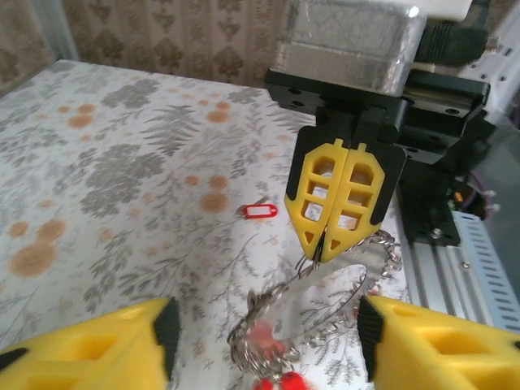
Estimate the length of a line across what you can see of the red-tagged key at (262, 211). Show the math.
Physical size ≈ 4.7 cm
Opposite edges: (243, 211), (277, 211)
Size in the image = 277 − 243 = 34 px
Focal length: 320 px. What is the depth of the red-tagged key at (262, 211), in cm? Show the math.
Depth = focal length × physical size ÷ size in the image = 320 × 4.7 ÷ 34 = 44.2 cm
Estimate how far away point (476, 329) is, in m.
0.069
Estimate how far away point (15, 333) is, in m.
0.301
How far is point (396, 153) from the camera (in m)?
0.144
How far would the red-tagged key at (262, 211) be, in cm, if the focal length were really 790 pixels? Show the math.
Depth = focal length × physical size ÷ size in the image = 790 × 4.7 ÷ 34 = 109.2 cm
